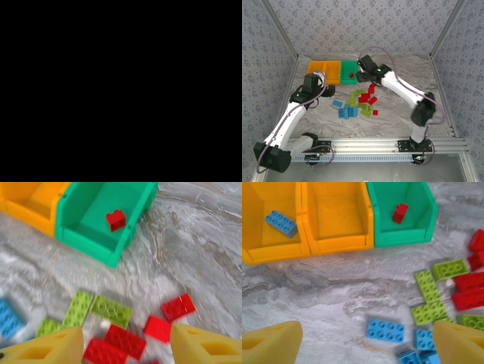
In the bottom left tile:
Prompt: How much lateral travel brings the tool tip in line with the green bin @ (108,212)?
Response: 3 cm to the left

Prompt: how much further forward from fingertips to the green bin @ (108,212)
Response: 29 cm

